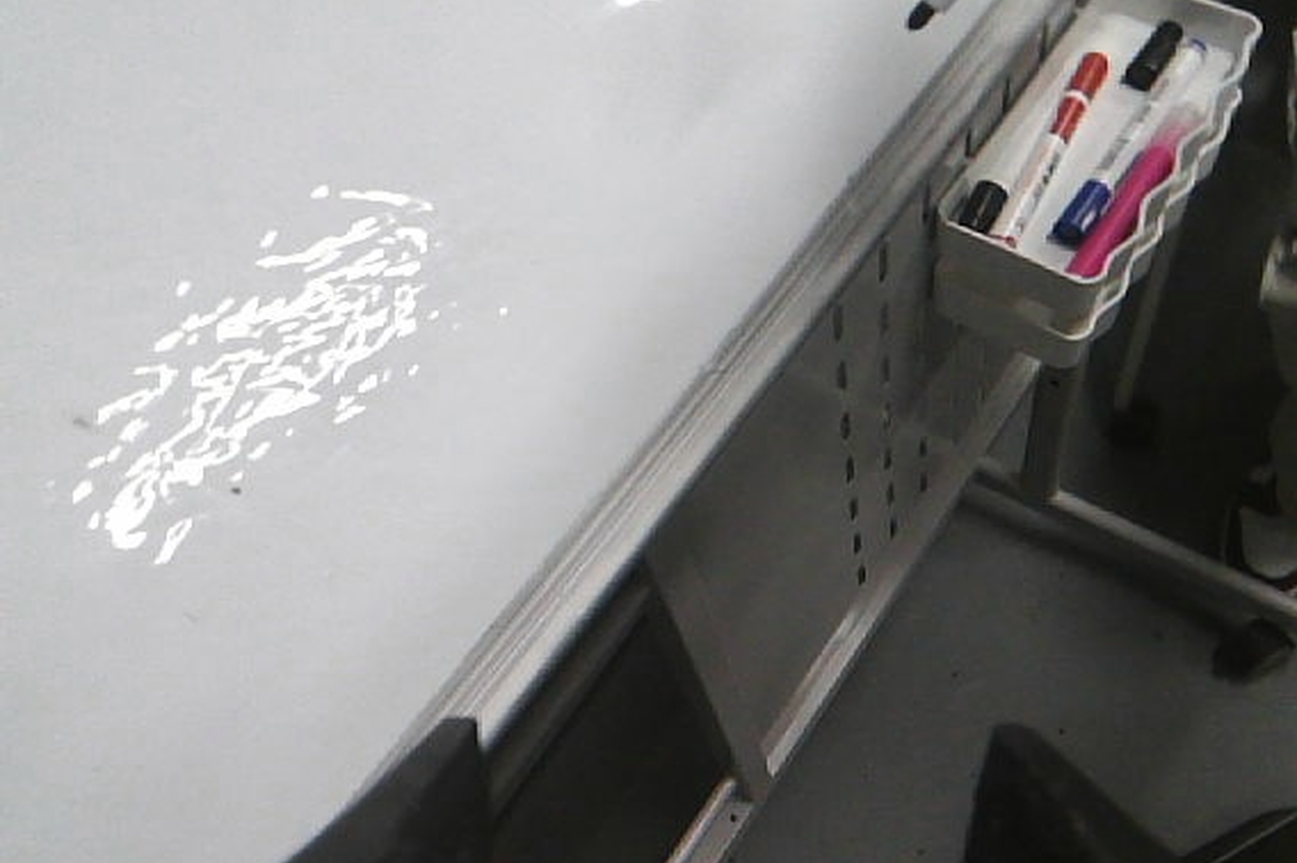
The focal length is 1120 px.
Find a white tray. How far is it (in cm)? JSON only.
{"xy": [1017, 297], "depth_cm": 53.8}
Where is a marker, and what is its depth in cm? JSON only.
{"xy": [1037, 172], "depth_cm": 55.0}
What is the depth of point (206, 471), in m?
0.255
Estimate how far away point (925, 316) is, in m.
0.589
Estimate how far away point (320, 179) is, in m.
0.268
